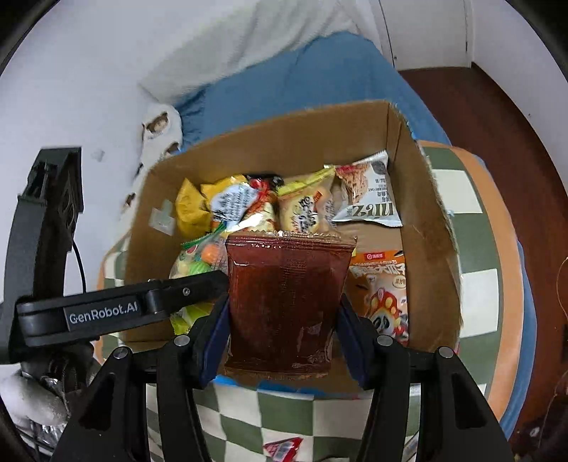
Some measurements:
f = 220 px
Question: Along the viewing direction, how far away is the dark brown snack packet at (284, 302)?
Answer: 10.5 centimeters

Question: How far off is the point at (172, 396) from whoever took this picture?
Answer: 4.7 centimeters

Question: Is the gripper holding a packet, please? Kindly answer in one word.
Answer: Yes

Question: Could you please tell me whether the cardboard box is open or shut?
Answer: The cardboard box is open at the top.

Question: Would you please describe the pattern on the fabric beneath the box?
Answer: It has a checked pattern of green and white squares with small printed designs.

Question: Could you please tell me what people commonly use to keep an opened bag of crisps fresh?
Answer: A bag clip

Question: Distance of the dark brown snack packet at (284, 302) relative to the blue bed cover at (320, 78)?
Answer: 104.8 centimeters

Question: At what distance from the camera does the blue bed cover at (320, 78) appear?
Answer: 79.7 centimeters

